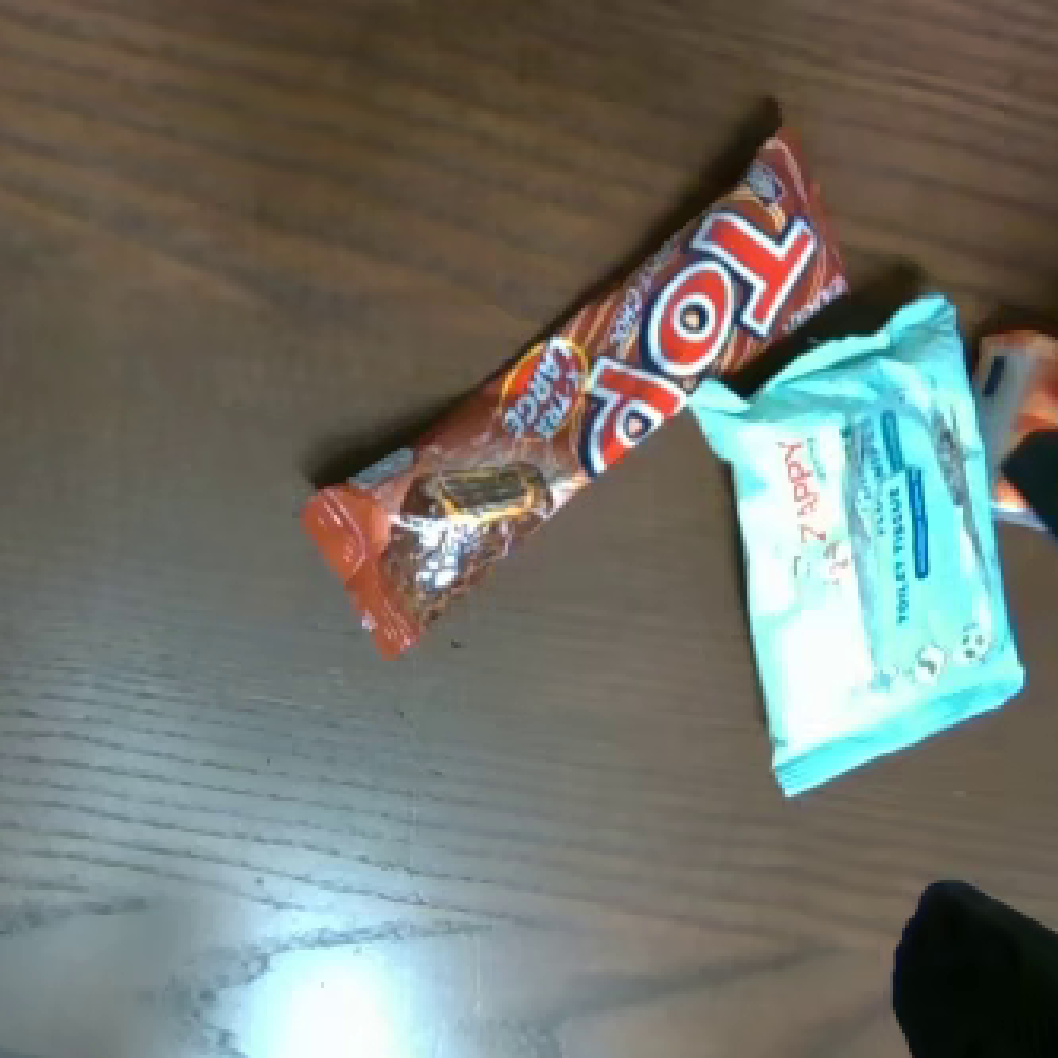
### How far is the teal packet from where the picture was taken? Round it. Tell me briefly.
Looking through the camera, the teal packet is about 0.28 m away.

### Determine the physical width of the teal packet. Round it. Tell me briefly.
The teal packet is approximately 0.07 m in width.

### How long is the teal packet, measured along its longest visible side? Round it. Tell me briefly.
The longest visible dimension of the teal packet is 0.12 m.

